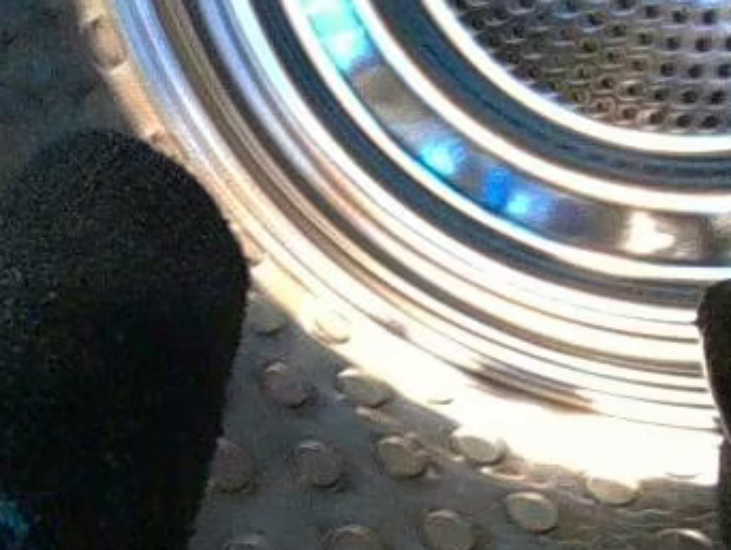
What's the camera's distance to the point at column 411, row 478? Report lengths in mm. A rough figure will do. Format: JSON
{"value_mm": 373}
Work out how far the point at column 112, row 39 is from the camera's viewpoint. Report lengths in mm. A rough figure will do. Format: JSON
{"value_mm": 441}
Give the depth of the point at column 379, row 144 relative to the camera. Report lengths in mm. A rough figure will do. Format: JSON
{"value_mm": 469}
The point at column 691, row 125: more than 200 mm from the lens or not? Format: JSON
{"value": true}
